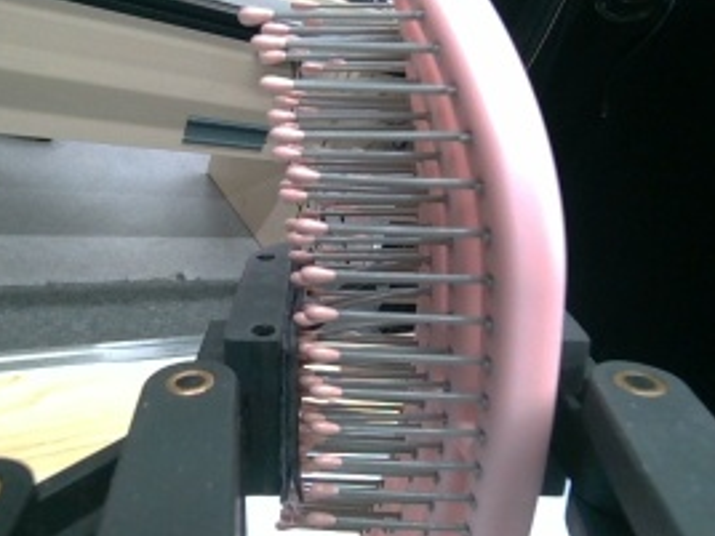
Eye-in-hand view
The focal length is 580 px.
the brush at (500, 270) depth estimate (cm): 8
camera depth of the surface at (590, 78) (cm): 129
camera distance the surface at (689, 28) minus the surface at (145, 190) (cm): -64
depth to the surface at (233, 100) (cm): 133
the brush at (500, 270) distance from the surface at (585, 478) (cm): 3
